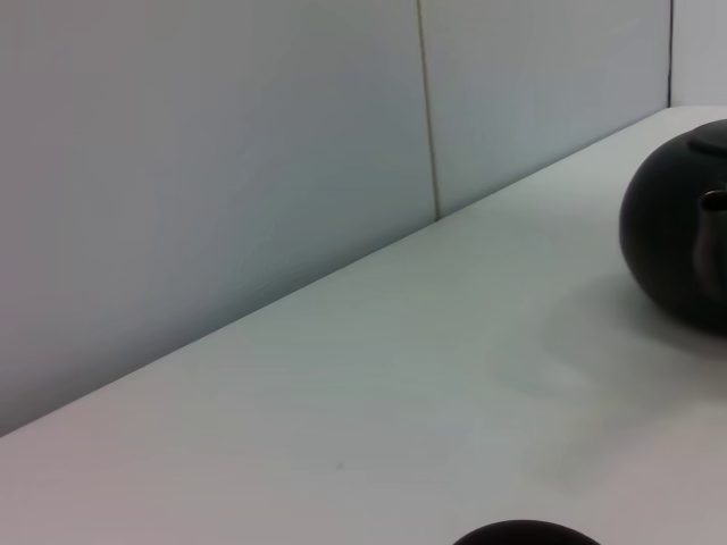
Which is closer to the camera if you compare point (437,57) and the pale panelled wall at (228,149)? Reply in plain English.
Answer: Depth-wise, of point (437,57) and the pale panelled wall at (228,149), the nearer is the pale panelled wall at (228,149).
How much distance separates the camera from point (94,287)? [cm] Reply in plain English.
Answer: The distance between the camera and point (94,287) comes out to 36.9 centimetres.
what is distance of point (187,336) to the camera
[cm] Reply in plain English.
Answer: The depth of point (187,336) is 41.5 centimetres.
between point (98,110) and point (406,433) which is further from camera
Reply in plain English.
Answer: In this photo, of point (98,110) and point (406,433), the more distant one is point (98,110).
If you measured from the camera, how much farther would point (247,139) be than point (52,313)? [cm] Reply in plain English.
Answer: Compared with point (52,313), point (247,139) is farther from the lens by 5.7 centimetres.
